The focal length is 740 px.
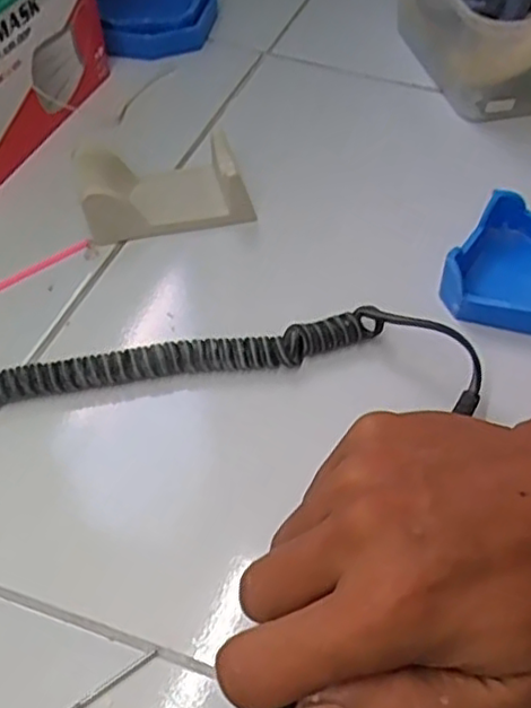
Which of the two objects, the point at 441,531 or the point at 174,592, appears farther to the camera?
the point at 174,592

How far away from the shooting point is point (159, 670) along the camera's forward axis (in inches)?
10.78

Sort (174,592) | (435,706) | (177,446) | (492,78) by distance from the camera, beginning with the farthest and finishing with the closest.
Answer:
(492,78)
(177,446)
(174,592)
(435,706)

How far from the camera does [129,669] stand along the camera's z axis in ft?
0.898

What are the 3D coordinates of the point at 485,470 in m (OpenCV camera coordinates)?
(0.073, 0.039, 0.240)

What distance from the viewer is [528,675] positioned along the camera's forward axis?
0.687 ft

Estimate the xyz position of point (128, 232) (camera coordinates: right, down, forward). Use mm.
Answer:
(-74, -66, 409)

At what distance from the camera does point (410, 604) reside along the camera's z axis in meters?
0.209

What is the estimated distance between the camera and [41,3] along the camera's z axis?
0.416m

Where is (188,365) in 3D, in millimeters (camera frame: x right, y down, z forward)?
(-36, 5, 349)

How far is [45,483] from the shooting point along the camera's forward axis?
0.319 m

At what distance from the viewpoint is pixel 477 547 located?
220mm

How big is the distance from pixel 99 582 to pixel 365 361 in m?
0.156

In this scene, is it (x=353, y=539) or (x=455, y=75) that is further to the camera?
(x=455, y=75)

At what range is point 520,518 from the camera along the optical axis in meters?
0.227

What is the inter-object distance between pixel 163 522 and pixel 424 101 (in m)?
0.336

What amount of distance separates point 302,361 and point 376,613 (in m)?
0.164

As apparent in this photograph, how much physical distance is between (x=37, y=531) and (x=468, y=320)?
22.3 centimetres

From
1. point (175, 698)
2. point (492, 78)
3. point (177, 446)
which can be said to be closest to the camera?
point (175, 698)

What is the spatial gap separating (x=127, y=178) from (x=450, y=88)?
220 mm

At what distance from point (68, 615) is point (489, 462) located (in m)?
0.169

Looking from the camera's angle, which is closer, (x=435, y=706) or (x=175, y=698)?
(x=435, y=706)

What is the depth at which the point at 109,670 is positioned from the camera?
27.4 cm
